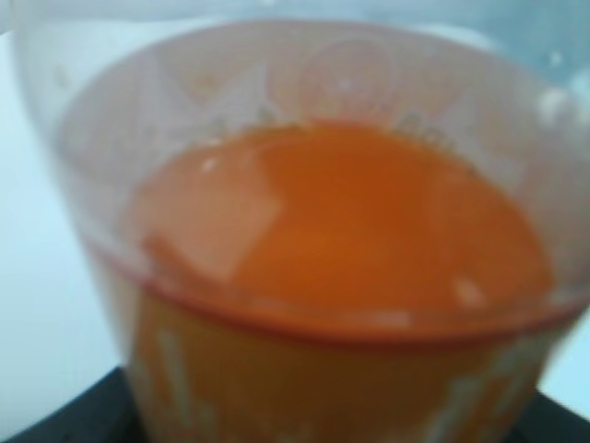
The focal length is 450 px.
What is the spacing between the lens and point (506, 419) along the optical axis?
71 mm

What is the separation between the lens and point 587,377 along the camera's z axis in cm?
18.6

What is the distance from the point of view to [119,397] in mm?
79

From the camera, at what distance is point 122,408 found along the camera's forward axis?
2.97 inches

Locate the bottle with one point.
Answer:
[323, 249]

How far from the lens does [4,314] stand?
0.652 feet

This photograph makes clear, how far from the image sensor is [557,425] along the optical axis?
0.225 ft

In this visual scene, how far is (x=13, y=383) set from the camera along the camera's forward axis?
0.181 meters

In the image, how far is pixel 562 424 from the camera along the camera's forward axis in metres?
0.069
